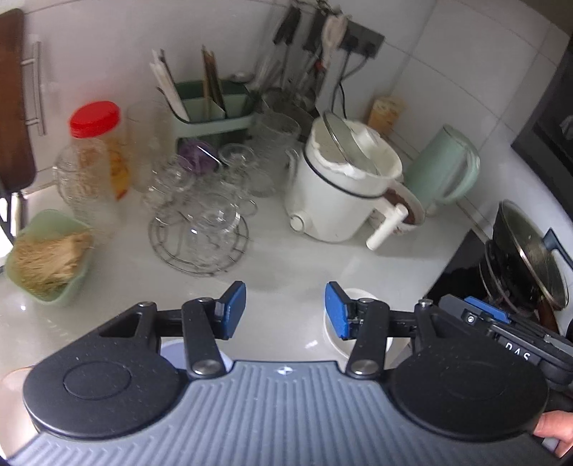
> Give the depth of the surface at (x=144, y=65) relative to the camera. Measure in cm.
35.7
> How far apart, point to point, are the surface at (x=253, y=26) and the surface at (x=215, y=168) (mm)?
318
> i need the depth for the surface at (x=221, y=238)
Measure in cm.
34.7
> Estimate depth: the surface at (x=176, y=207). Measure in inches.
13.5
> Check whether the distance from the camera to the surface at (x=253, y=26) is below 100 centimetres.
Yes
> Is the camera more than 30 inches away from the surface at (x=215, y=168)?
No
